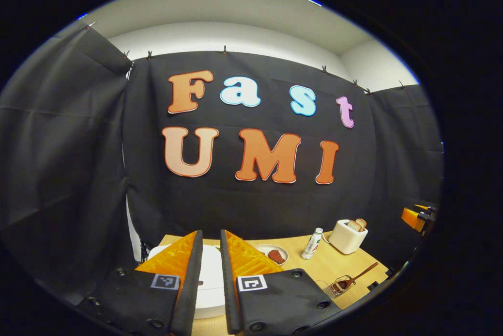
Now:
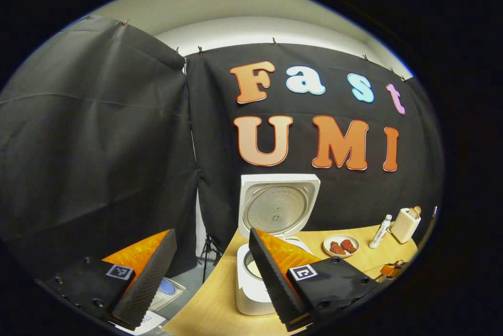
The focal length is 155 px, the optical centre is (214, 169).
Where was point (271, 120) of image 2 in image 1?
[197, 131]
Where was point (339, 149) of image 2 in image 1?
[264, 162]
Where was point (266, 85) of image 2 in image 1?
[199, 95]
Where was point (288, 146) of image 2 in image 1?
[212, 158]
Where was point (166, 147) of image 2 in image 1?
[93, 155]
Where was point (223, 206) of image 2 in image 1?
[151, 214]
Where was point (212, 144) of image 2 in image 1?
[140, 152]
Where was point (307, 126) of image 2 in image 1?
[233, 139]
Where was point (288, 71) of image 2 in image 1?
[226, 82]
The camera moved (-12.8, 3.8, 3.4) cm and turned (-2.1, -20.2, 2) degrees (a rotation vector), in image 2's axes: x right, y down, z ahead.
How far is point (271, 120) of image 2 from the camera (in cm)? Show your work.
In image 1: (197, 131)
Lens distortion: too large to triangulate
Depth by eye ~ 80.4 cm
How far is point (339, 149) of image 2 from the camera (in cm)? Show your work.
In image 1: (264, 162)
Lens distortion: too large to triangulate
Depth by eye ~ 64.7 cm
